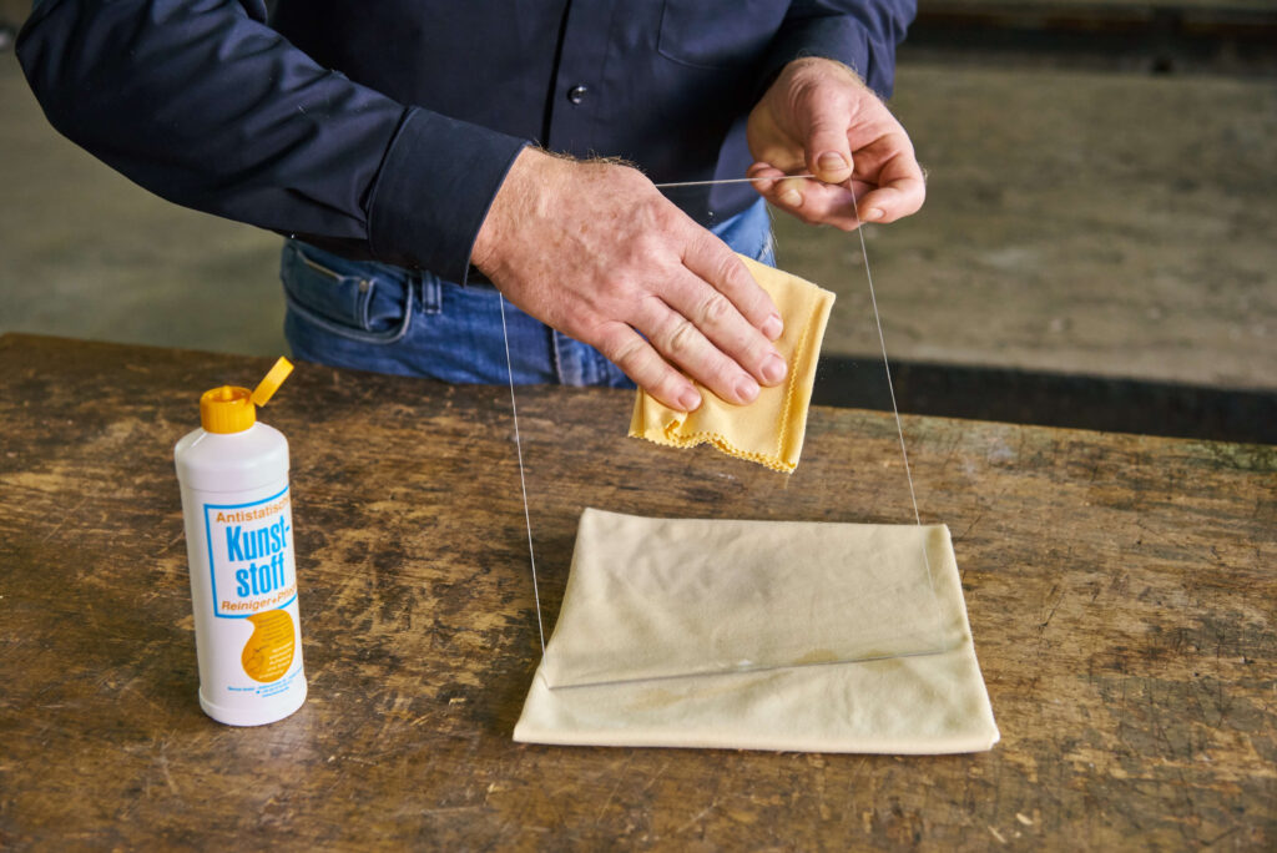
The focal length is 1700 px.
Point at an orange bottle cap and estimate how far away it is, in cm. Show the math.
Position in the image: (240, 402)
Edges: (201, 424), (291, 369)
Apparent span = √((291 - 201)² + (424 - 369)²) = 105 px
Physical span ≈ 5.7 cm
Distance from the camera = focal length · physical span / apparent span = 1700 · 5.7 / 105 = 92.3 cm
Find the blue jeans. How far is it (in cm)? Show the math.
Position in the image: (444, 318)
Edges: (283, 326), (775, 261)
Apparent span = √((775 - 283)² + (326 - 261)²) = 496 px
Physical span ≈ 39.6 cm
Distance from the camera = focal length · physical span / apparent span = 1700 · 39.6 / 496 = 135.7 cm
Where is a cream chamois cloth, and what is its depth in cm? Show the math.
Position in the image: (760, 640)
Edges: (553, 636), (974, 651)
Apparent span = √((974 - 553)² + (651 - 636)²) = 421 px
Physical span ≈ 25.7 cm
Distance from the camera = focal length · physical span / apparent span = 1700 · 25.7 / 421 = 103.8 cm
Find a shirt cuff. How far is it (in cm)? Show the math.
Position in the image: (437, 192)
Edges: (402, 266), (470, 124)
Apparent span = √((470 - 402)² + (266 - 124)²) = 157 px
Physical span ≈ 9.9 cm
Distance from the camera = focal length · physical span / apparent span = 1700 · 9.9 / 157 = 107.2 cm
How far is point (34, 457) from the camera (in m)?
1.22
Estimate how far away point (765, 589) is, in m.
1.08
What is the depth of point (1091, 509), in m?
1.18
